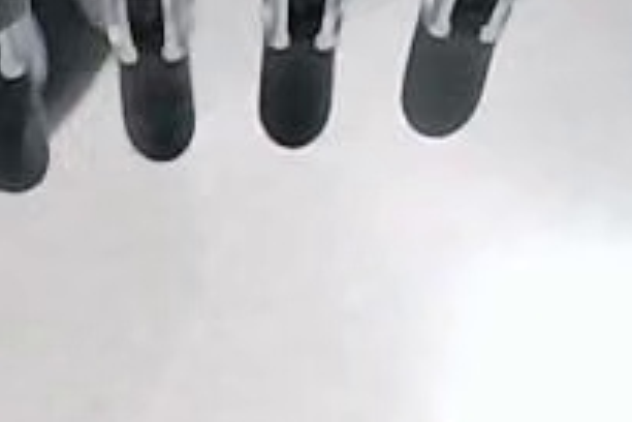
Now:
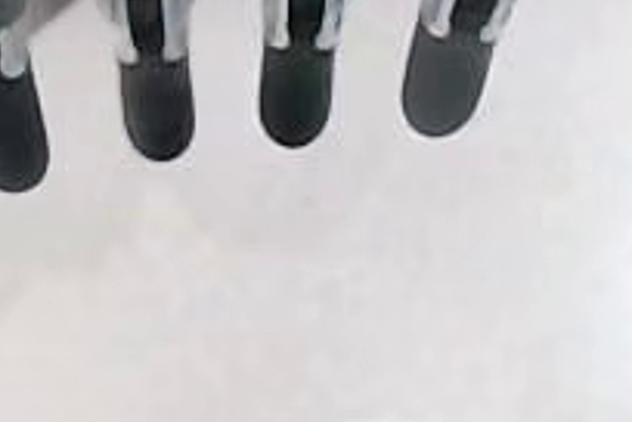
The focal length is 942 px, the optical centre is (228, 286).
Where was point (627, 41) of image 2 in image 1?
[374, 235]
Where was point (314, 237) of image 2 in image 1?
out of view
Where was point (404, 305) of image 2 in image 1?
out of view
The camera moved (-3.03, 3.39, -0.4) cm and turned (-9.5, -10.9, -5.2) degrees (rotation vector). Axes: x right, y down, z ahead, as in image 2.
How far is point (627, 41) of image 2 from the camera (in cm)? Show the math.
In image 1: (374, 235)
Lens distortion: small
Corrected for the turn = (374, 235) rotated by (9.5, 10.9, 5.2) degrees = (583, 92)
Shift in y = 92 - 41 = 51 px
Pixels from centre = 92 - 286 = -194 px
Depth = (focal length · move down - pixels from centre · move ahead) / shift = (942 · 3.39 - (-194) · (-0.4)) / 51 = (3193.38 - 77.6) / 51 = 3115.78 / 51 = 61.1 cm
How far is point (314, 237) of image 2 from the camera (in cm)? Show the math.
In image 1: out of view, so can't triangulate
Estimated depth ≈ 66.0 cm
